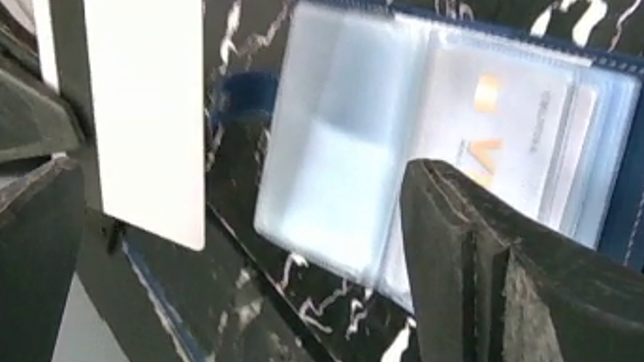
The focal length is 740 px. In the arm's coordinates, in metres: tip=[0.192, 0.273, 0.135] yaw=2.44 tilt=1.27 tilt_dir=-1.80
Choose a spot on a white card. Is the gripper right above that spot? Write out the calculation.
White card: pixel (130, 72)
Going straight down, the gripper lands at: (546, 176)
Error right in the image ≈ -0.047 m
Error up in the image ≈ 0.027 m
Image right, in the arm's axes = (cos(yaw), sin(yaw)) = (cos(2.44), sin(2.44)) = (-0.764, 0.645)
Image up, in the arm's axes = (-sin(yaw), cos(yaw)) = (-0.645, -0.764)
Move = error right × image right + error up × image up = -0.047 × (-0.764, 0.645) + 0.027 × (-0.645, -0.764) = (0.018, -0.051) m
New position = tip + move = (0.192, 0.273) + (0.018, -0.051) = (0.210, 0.222) m
Length of the move = √(0.018² + (-0.051)²) = 0.054 m
Lined up (within 0.02 m)? 0.054 ≥ 0.02, so no
